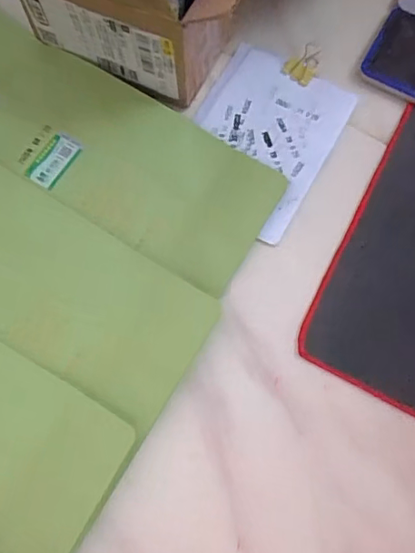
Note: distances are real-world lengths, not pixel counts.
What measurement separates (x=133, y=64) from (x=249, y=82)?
0.335ft

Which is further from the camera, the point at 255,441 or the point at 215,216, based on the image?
the point at 215,216

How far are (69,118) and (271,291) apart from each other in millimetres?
206

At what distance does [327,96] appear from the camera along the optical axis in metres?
0.459

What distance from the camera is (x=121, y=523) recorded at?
0.378 m

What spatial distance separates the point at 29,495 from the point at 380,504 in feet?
0.755

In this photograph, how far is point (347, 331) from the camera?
0.420m

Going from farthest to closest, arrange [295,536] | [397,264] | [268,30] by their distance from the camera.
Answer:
[268,30] → [397,264] → [295,536]

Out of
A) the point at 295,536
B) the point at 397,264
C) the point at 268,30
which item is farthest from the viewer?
the point at 268,30

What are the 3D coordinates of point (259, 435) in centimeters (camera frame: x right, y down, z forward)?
(3.6, 10.9, 39.4)

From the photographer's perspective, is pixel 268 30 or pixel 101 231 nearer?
pixel 101 231

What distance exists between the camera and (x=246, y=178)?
438 mm

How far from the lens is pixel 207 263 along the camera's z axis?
41.7 centimetres

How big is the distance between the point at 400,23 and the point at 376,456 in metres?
0.362

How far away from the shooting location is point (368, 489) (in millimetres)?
387

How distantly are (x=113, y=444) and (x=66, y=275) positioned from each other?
0.395 feet

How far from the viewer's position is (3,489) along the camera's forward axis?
366 millimetres

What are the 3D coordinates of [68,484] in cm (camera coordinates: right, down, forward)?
(-8.9, 13.3, 36.7)

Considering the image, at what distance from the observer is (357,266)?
42.3 centimetres

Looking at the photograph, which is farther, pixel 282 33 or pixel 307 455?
pixel 282 33

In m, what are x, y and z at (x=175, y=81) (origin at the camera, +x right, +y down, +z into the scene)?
(-0.025, -0.151, 0.415)

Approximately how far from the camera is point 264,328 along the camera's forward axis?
1.338ft

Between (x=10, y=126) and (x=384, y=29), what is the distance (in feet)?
1.086
